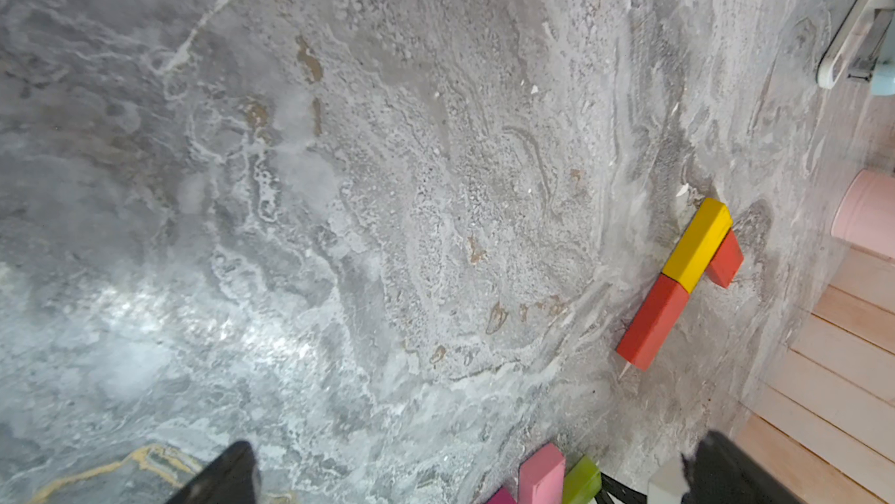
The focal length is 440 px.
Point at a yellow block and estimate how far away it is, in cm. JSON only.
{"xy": [709, 225], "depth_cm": 29.9}
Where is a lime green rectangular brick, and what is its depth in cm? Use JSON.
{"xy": [582, 483], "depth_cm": 32.3}
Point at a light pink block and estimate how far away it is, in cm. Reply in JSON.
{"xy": [543, 466], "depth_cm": 28.0}
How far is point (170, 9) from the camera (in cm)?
10.0
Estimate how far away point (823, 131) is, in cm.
41.7
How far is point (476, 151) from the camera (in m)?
0.168
